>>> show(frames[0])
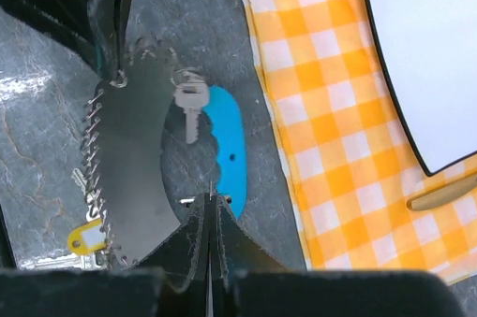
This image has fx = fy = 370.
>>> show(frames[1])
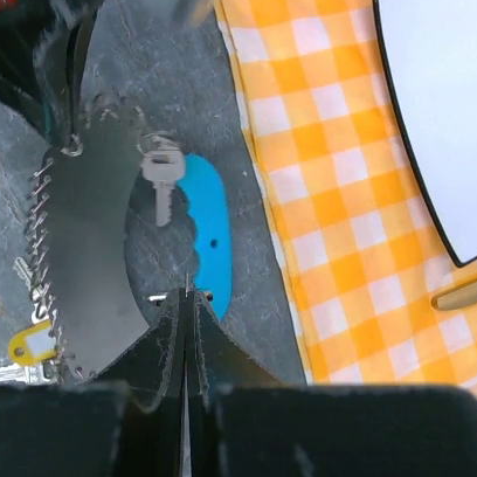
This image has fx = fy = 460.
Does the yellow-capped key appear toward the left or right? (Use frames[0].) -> Left.
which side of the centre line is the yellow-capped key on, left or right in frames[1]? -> Left.
